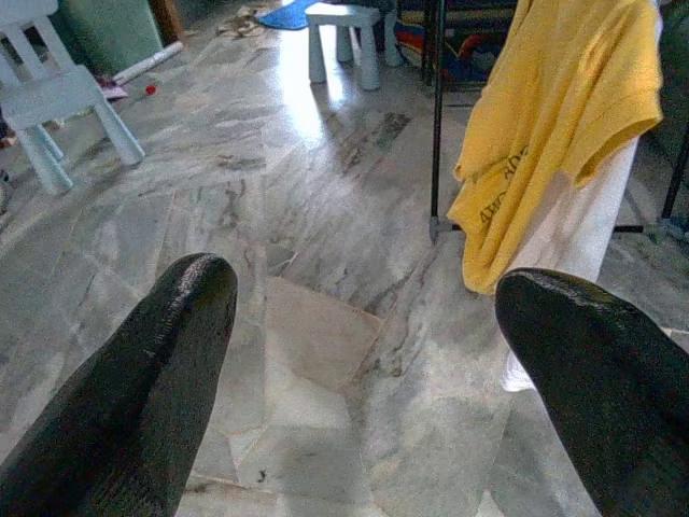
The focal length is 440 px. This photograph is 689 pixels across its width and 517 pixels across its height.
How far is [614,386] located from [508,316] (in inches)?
1.29

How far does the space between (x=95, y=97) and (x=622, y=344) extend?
1.61 meters

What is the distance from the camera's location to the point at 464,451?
0.79 m

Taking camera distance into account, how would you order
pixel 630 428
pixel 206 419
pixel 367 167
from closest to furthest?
pixel 630 428
pixel 206 419
pixel 367 167

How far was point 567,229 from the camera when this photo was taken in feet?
1.51

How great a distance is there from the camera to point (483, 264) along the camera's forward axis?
650 millimetres

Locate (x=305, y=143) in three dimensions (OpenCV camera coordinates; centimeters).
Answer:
(-14.4, -39.1, 148.8)

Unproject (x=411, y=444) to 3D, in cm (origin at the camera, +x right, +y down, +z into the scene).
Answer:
(11.8, 34.1, 80.3)

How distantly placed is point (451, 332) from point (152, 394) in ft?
3.05

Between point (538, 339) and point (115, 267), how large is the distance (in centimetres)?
125.6

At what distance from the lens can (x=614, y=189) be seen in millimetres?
422

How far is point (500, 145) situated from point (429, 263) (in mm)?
552

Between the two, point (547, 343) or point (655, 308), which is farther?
point (655, 308)

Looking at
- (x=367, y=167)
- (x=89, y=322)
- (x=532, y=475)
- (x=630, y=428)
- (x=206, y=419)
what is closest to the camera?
(x=630, y=428)

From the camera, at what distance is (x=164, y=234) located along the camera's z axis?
48.65 inches

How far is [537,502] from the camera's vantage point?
725 millimetres

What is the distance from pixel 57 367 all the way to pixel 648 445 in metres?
1.15

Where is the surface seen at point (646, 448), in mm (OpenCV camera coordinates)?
(42, 27, 61)

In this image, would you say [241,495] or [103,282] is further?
[103,282]

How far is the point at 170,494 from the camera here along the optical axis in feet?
0.23

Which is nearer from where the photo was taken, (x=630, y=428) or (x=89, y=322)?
(x=630, y=428)

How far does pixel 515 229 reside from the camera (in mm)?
522

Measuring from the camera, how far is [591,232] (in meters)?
0.44
